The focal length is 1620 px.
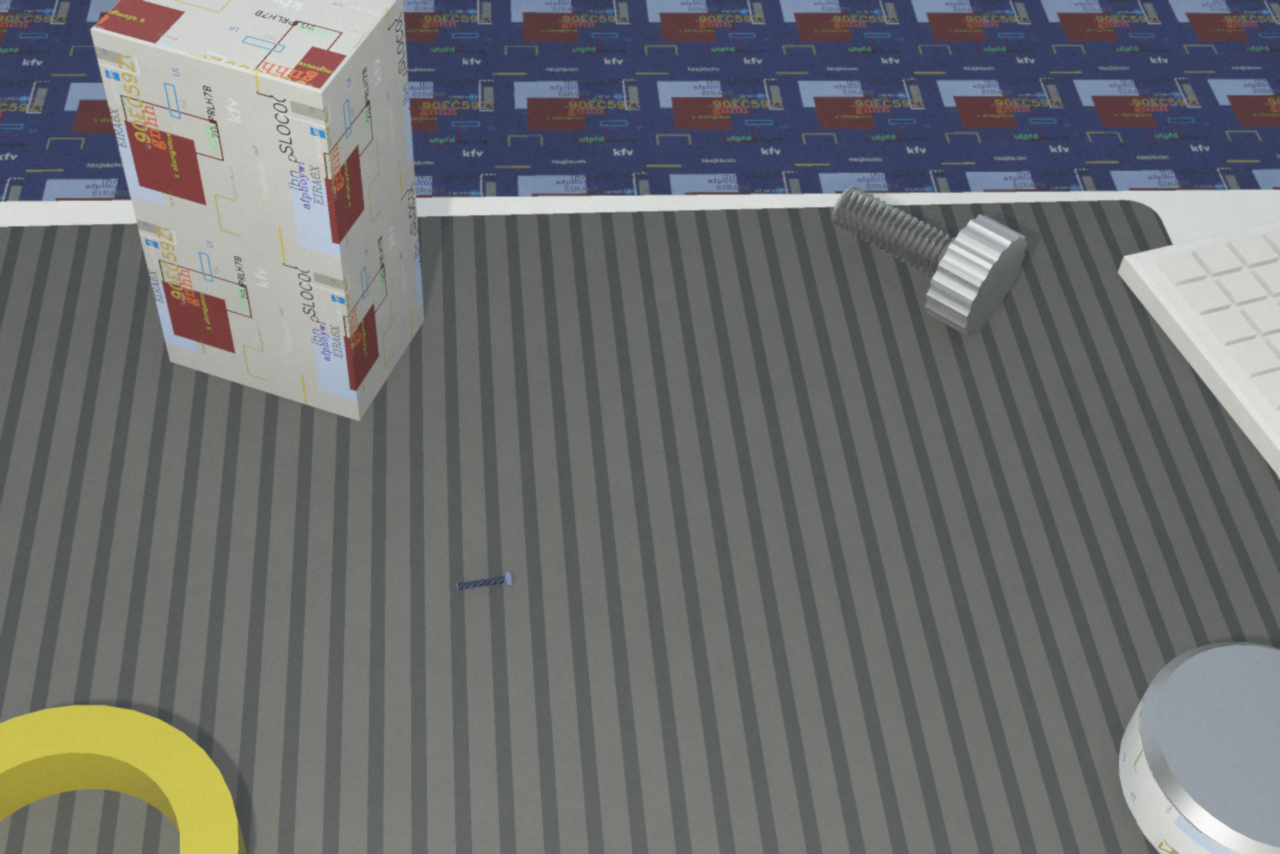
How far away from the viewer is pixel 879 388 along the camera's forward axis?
0.680m

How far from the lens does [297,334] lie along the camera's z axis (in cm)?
62.5

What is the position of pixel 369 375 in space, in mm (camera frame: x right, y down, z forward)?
(-108, -21, 647)

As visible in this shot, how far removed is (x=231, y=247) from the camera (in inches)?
23.66

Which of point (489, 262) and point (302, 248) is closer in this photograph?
point (302, 248)

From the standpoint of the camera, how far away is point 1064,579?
2.032 ft

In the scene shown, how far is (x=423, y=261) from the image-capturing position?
71.5 cm

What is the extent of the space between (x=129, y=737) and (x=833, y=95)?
1640mm

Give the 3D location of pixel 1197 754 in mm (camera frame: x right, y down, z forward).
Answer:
(183, 107, 532)

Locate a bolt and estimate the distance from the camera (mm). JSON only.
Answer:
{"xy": [953, 264], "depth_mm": 674}

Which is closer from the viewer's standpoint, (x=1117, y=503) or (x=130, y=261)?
(x=1117, y=503)

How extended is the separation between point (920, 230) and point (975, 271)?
0.038m

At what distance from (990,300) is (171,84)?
1.135 ft

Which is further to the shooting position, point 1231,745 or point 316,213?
point 316,213

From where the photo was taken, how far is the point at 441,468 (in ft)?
2.096

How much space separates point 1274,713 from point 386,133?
36.9 cm

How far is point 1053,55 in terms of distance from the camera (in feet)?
6.922

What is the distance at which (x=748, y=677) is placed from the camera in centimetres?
58.3
